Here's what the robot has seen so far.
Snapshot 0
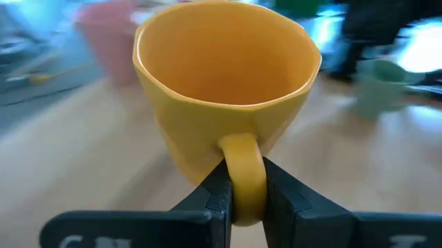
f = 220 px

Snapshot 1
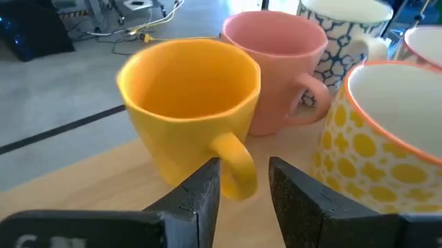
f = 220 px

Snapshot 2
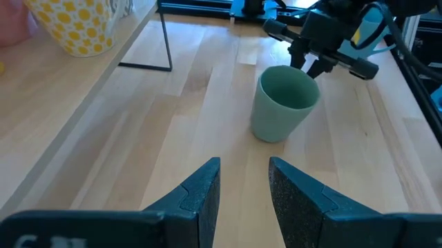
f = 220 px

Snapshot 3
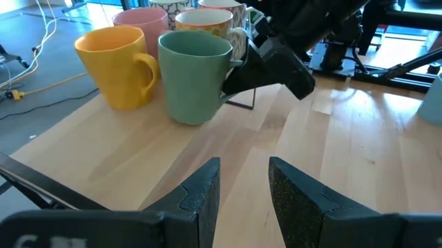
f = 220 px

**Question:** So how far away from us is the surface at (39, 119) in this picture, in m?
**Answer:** around 1.869 m

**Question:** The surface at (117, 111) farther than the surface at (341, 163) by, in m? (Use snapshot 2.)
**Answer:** around 0.058 m

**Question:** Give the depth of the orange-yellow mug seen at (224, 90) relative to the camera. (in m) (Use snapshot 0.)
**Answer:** around 0.162 m

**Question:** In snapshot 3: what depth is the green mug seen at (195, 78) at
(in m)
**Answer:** around 0.253 m

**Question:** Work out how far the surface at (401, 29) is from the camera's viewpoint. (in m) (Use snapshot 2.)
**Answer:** around 0.550 m

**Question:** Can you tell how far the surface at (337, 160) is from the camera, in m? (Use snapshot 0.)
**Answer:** around 0.407 m

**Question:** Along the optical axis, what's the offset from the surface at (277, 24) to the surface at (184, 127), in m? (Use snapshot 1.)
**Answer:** around -0.096 m

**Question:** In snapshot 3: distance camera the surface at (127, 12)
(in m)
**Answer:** around 0.380 m

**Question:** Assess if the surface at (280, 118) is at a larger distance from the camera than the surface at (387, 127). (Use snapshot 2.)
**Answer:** no

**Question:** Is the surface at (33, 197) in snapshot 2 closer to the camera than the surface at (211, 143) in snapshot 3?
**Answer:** yes

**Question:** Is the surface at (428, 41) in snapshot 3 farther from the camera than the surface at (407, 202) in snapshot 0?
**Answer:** yes

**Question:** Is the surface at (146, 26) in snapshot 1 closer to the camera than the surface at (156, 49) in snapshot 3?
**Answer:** no

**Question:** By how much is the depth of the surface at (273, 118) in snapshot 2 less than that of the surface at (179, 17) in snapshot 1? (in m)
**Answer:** 2.500 m

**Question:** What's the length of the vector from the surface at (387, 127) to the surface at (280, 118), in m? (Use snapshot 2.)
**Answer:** around 0.238 m

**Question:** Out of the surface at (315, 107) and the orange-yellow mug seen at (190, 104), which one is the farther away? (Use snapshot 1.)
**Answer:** the surface at (315, 107)

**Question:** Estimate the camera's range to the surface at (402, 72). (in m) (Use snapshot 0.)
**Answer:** around 0.438 m

